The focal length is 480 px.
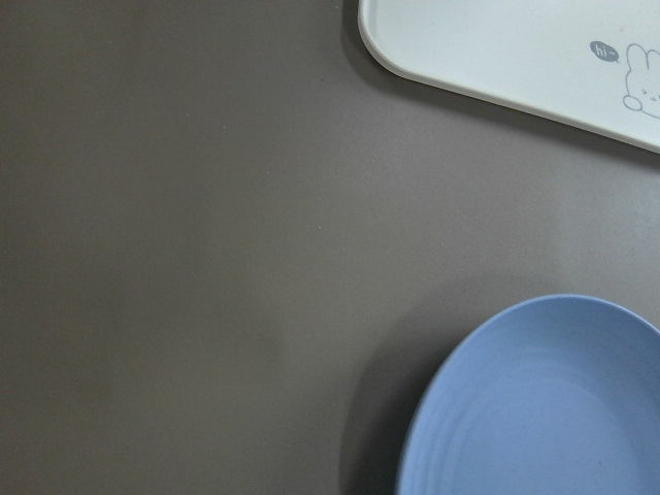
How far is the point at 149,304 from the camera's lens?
0.222m

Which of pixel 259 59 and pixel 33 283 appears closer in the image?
pixel 33 283

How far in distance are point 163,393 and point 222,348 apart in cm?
3.2

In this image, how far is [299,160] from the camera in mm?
262

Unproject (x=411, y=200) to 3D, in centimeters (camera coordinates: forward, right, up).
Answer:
(27.9, 4.8, 2.9)

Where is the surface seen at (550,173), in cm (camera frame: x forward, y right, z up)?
(31.7, 14.6, 5.0)

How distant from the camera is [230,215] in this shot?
24.3 centimetres

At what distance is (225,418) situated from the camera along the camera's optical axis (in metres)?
0.222

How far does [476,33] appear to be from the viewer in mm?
316

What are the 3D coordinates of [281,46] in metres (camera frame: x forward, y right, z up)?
(0.273, -0.028, 0.116)

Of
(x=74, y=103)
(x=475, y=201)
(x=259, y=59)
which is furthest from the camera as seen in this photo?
(x=475, y=201)

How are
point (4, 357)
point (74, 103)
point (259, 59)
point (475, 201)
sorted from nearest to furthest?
point (4, 357) → point (74, 103) → point (259, 59) → point (475, 201)

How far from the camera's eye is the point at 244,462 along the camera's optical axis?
0.725ft

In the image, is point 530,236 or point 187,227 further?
point 530,236

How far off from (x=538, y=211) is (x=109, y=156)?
25.3cm

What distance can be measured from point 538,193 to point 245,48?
0.662 ft

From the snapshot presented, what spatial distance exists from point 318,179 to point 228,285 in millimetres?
76

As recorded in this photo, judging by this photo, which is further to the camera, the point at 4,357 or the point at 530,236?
the point at 530,236

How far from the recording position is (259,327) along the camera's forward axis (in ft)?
0.775

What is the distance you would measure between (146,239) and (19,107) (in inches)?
3.34

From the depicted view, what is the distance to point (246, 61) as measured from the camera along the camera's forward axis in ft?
0.868

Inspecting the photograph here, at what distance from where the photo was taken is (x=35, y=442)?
197 mm

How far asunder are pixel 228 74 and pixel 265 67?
22mm
